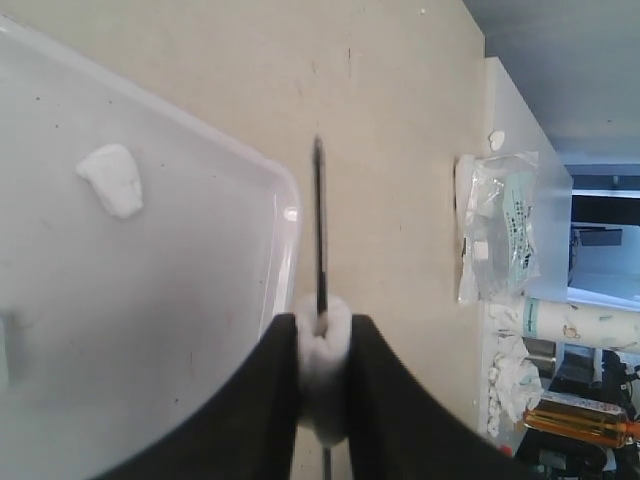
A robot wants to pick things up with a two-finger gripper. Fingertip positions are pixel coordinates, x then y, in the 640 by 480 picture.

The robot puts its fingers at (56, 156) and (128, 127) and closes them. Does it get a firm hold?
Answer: No

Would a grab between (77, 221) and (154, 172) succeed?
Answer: Yes

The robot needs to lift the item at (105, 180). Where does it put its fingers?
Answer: [[71, 202], [148, 164]]

